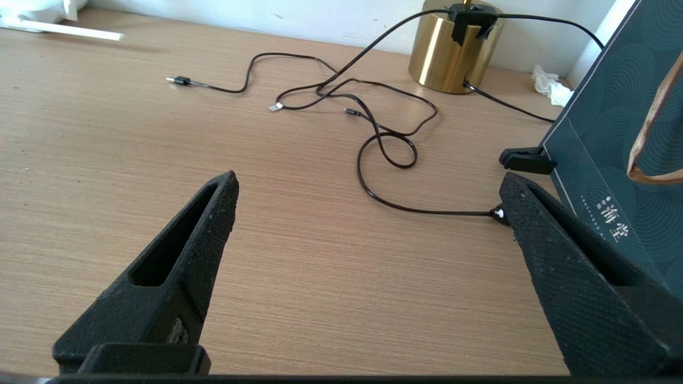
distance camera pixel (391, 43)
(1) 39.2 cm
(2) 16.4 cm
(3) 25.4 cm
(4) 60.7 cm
4
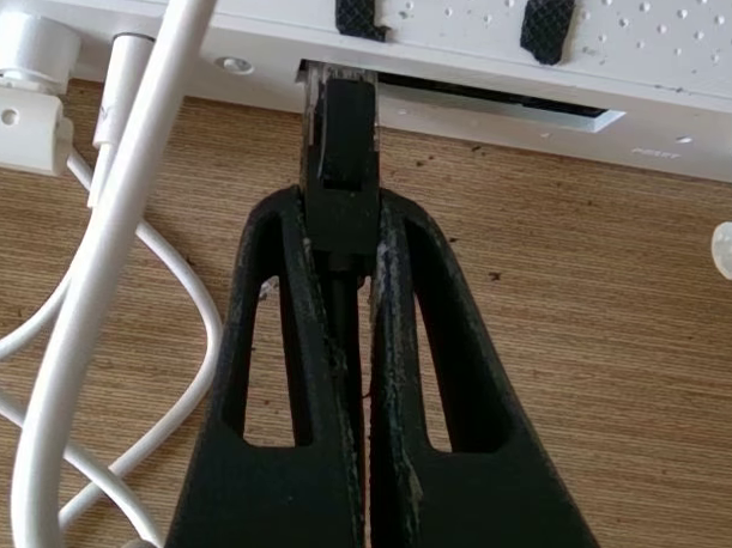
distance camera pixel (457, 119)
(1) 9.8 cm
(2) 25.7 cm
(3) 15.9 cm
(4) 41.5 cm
3
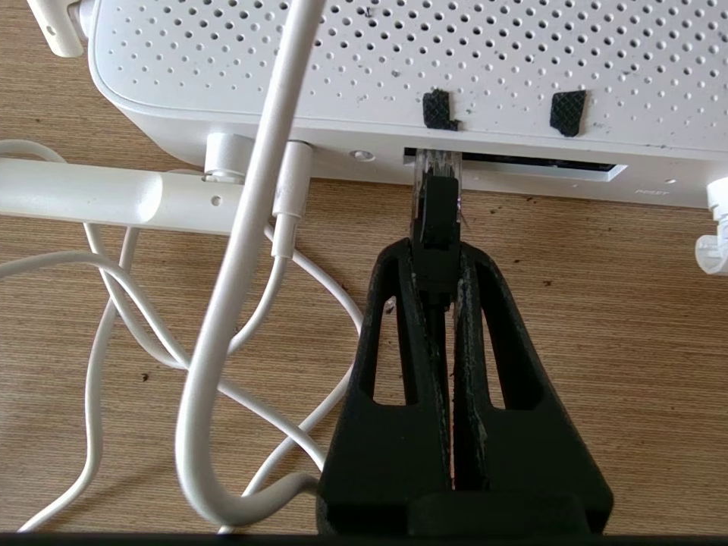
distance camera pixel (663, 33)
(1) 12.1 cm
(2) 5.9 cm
1
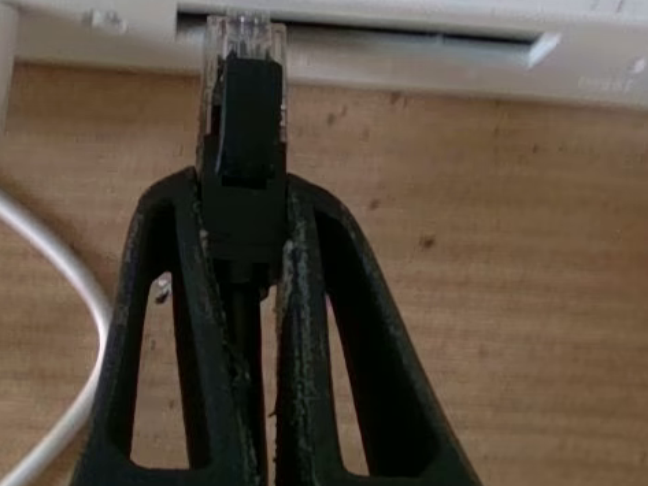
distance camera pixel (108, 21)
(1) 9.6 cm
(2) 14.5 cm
2
